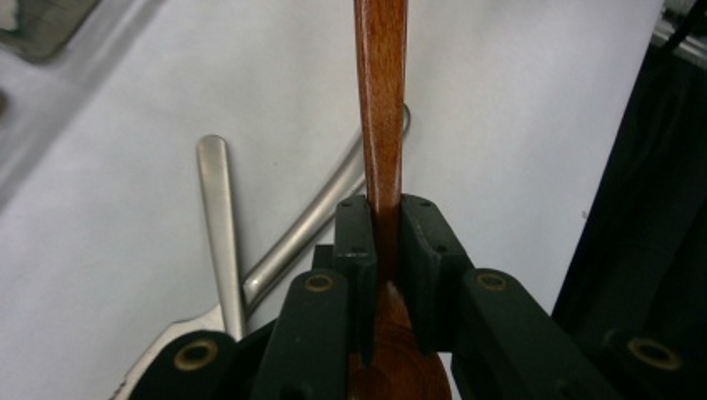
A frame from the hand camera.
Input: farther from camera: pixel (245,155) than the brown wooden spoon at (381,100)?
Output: yep
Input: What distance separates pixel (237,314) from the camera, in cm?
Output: 14 cm, roughly.
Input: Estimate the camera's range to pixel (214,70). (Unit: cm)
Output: Pixel (214,70) sits about 17 cm away.
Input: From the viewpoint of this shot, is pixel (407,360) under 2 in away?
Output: nope
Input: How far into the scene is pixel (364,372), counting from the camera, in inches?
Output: The depth is 3 in.
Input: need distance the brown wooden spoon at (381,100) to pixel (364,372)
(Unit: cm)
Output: They're about 6 cm apart.
